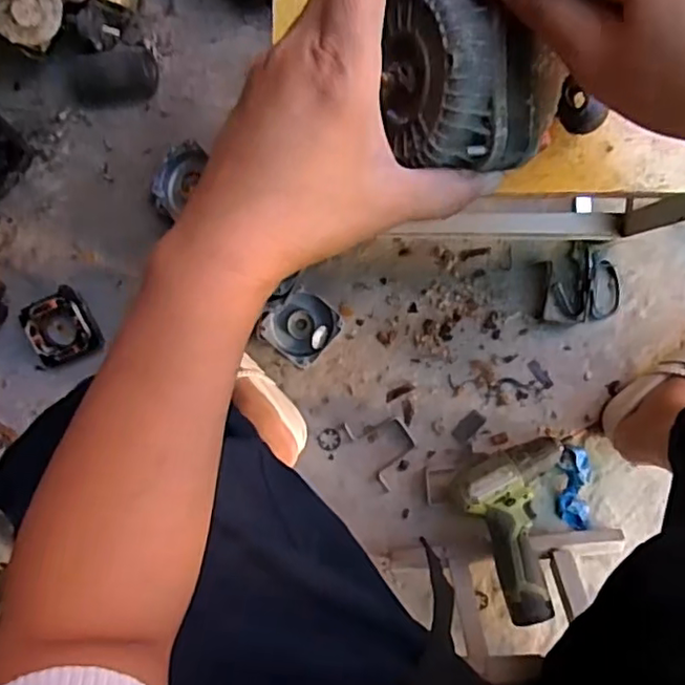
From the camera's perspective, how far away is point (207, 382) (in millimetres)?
273

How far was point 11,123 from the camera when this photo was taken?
0.82 m

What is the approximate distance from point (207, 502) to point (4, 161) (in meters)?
0.67

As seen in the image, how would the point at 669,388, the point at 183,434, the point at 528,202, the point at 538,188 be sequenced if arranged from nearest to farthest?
1. the point at 183,434
2. the point at 538,188
3. the point at 669,388
4. the point at 528,202

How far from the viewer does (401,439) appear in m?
0.80

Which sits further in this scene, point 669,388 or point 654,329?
point 654,329

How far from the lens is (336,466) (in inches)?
31.97

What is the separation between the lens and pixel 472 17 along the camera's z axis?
262mm

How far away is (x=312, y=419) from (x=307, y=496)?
1.195 ft

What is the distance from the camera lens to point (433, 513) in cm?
79.1

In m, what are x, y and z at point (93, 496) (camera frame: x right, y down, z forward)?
(-0.108, 0.068, 0.272)

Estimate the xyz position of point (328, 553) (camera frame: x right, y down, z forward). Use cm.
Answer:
(-0.9, 15.0, 43.8)

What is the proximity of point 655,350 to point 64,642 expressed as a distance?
2.369 ft

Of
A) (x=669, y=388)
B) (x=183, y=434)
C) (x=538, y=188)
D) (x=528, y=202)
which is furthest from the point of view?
(x=528, y=202)

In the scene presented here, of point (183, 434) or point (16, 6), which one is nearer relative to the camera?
point (183, 434)

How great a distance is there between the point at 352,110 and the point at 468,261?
0.56 meters

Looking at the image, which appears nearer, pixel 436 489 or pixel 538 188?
pixel 538 188

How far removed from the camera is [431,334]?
31.39 inches

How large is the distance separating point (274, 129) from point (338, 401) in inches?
23.13

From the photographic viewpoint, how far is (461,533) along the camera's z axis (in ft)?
2.58

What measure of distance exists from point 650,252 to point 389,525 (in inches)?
18.23

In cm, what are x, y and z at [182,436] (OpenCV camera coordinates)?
(-7.0, 4.2, 27.5)

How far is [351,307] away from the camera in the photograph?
810mm
